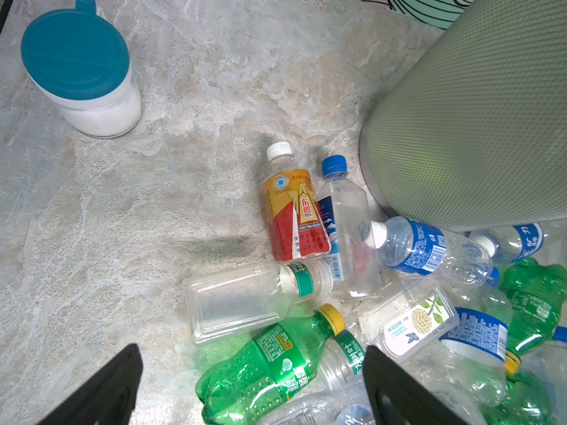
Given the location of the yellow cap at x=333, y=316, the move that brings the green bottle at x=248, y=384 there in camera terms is 91 mm right, 43 mm up and 39 mm forward.
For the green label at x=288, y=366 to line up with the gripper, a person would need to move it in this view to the left.
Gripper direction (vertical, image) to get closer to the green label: down.
